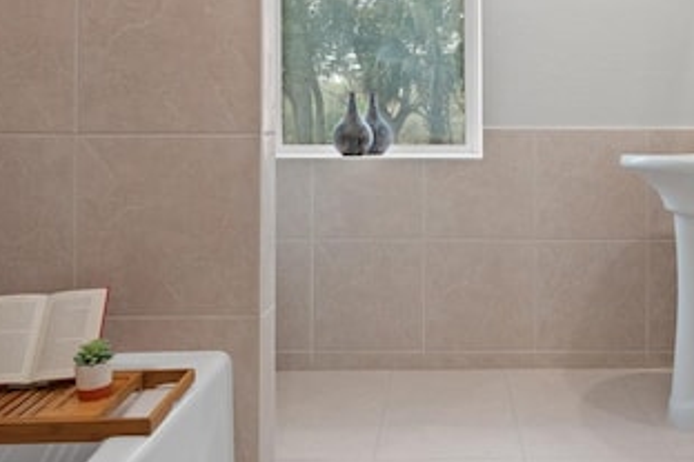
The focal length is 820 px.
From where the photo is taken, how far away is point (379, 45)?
133 inches

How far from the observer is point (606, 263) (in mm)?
3144

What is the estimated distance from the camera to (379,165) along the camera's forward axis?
127 inches

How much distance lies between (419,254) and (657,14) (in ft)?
4.38

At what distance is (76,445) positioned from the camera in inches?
62.4

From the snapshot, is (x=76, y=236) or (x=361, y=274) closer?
(x=76, y=236)

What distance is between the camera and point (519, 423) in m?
2.68

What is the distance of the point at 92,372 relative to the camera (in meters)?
1.69

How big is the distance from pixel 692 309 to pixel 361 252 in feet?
4.21

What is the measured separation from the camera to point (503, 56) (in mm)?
3134

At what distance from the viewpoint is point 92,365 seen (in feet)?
5.54

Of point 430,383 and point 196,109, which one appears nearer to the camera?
point 196,109

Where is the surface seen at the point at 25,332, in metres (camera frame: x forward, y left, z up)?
(1.83, 0.66, -0.20)

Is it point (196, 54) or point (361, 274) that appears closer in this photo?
point (196, 54)

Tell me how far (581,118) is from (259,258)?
1.66m

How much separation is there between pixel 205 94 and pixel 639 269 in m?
1.95

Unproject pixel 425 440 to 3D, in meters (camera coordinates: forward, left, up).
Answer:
(2.57, -0.25, -0.64)

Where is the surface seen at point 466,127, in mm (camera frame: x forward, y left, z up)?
(3332, -495, 429)

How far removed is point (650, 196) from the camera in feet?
10.1

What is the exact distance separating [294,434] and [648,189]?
1.59 metres

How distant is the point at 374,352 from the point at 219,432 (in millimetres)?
1412
